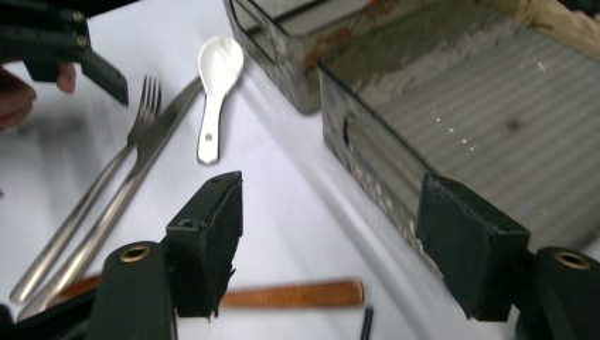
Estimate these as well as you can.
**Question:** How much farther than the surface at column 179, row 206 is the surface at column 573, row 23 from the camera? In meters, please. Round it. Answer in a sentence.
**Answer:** The depth of the surface at column 573, row 23 exceeds that of the surface at column 179, row 206 by 0.04 m.

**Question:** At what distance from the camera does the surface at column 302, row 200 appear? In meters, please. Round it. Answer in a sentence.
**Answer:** The camera is separated from the surface at column 302, row 200 by 0.22 m.

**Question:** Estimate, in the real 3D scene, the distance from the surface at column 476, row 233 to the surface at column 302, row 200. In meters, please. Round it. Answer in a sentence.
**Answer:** distance from the surface at column 476, row 233 to the surface at column 302, row 200 is roughly 0.15 m

